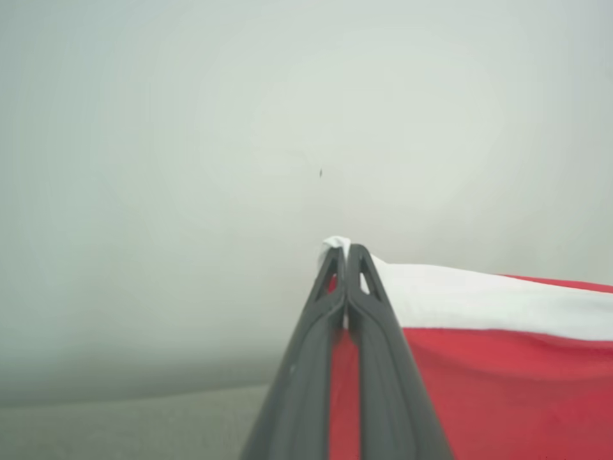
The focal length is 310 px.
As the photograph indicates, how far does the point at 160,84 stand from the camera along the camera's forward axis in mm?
269

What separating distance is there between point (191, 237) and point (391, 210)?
227 millimetres

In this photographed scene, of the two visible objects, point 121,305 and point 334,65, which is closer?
point 334,65

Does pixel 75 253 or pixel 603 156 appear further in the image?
pixel 603 156

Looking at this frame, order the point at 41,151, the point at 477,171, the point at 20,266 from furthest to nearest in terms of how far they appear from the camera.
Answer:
the point at 477,171
the point at 20,266
the point at 41,151

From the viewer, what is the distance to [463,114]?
33.9 cm

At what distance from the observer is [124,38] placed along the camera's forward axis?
249 millimetres

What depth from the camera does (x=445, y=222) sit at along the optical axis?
15.79 inches

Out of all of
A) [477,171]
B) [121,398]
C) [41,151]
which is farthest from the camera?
[121,398]

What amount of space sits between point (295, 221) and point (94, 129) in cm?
19.8

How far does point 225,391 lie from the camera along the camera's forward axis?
47.1 cm

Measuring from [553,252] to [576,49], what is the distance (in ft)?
1.04

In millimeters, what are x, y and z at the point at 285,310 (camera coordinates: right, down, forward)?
(-27, 106, 418)

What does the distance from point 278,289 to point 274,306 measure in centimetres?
2.8

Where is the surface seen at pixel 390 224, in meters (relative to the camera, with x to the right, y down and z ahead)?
(0.104, -0.006, 0.384)

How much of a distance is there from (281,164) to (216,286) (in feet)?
0.54

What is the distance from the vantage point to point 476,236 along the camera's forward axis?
16.83 inches

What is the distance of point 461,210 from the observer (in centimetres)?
40.0

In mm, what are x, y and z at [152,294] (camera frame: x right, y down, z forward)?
(-170, 72, 367)

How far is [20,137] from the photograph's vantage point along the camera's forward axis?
269 mm

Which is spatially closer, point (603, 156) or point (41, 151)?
point (41, 151)

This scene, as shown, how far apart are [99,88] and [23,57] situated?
53mm

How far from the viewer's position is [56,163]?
0.28 m
